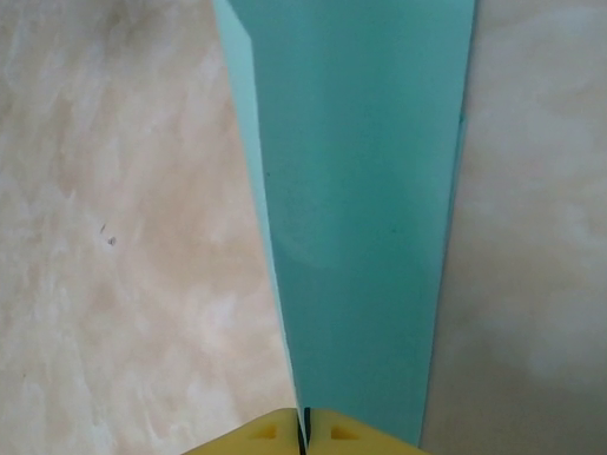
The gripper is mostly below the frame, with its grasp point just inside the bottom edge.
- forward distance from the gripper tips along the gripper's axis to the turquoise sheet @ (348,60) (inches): 2.3
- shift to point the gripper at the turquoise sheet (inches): right: 0.4; up: 2.6
